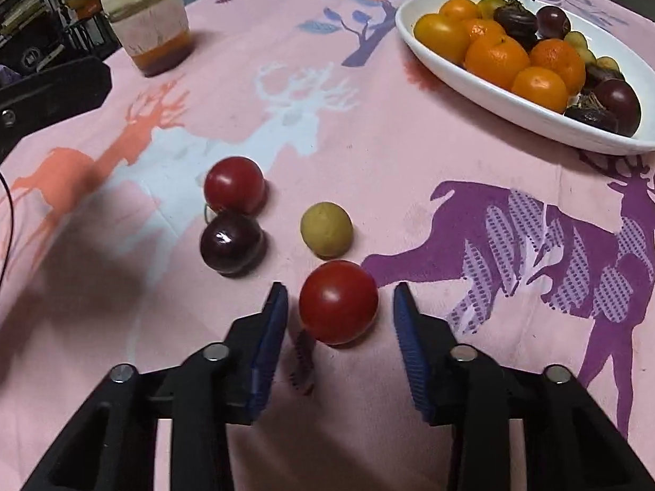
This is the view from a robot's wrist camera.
Q: Which image direction, left or right, takes a centred tool toward the lidded cup at (149, 13)?
A: right B: left
A: B
Q: If the lidded cup at (149, 13) and the small yellow-green fruit at (326, 230) swapped places, which one would move rightward in the picture, the lidded cup at (149, 13) or the small yellow-green fruit at (326, 230)?
A: the lidded cup B: the small yellow-green fruit
A: A
